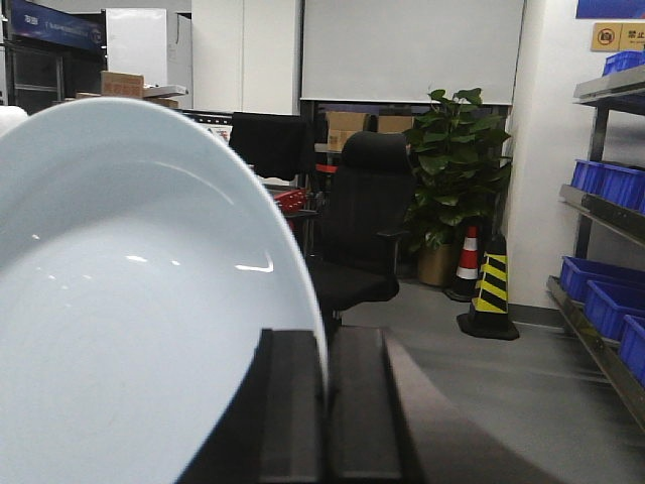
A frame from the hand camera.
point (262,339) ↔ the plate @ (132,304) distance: 75 millimetres.
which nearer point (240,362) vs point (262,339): Point (262,339).
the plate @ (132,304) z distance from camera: 162 millimetres.
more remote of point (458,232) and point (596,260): Point (458,232).
